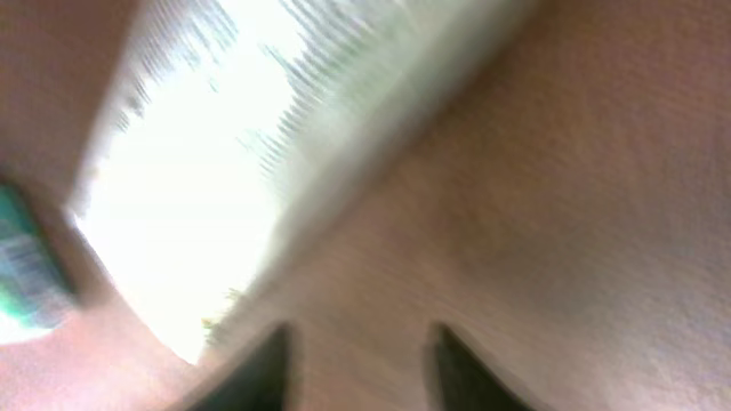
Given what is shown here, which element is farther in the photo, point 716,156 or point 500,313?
point 500,313

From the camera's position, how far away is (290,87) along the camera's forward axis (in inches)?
4.48

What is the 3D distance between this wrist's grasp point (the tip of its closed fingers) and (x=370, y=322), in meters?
0.03

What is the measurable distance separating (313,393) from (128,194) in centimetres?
11.4

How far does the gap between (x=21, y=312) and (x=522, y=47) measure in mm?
244

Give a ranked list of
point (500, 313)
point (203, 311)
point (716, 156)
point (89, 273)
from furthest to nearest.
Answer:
point (89, 273)
point (203, 311)
point (500, 313)
point (716, 156)

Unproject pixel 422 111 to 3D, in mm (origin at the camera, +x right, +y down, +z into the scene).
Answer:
(16, -25, 101)

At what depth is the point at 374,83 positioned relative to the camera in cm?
10.4

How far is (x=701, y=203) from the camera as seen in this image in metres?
0.08

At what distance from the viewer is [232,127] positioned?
4.98 inches

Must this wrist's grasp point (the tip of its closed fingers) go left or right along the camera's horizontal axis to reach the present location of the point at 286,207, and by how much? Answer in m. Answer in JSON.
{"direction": "left", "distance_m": 0.026}

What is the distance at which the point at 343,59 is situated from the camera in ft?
0.35

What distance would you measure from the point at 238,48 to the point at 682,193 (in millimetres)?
127

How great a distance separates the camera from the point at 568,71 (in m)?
0.09

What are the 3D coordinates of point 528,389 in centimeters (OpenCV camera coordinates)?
(5.1, 5.7, 11.3)

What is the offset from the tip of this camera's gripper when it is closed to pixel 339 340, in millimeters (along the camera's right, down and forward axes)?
(-8, 15, 41)

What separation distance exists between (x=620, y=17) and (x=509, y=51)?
0.02m

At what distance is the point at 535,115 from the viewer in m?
0.09

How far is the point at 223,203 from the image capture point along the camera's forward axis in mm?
138

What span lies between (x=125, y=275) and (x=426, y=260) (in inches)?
5.79

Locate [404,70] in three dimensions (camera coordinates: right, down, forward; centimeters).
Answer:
(1.2, -3.6, 10.0)

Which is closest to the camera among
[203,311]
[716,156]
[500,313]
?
[716,156]

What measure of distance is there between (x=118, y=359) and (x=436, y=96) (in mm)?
214

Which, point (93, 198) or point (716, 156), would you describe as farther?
point (93, 198)

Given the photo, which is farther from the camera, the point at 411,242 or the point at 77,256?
the point at 77,256

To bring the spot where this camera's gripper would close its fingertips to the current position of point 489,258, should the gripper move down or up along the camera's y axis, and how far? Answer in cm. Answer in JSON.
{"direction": "up", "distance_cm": 1.9}

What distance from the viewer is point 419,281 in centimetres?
11.6
